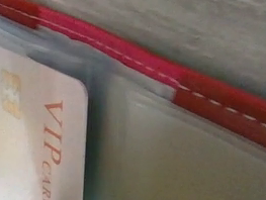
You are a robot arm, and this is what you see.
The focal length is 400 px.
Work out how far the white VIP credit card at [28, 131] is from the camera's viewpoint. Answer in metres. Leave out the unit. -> 0.100
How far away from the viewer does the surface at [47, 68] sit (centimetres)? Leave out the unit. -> 8.9
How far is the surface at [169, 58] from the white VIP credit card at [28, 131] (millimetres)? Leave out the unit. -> 42
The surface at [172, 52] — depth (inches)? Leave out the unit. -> 3.1
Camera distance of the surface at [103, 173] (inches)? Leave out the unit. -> 3.7
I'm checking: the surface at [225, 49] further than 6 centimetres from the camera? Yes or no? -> Yes
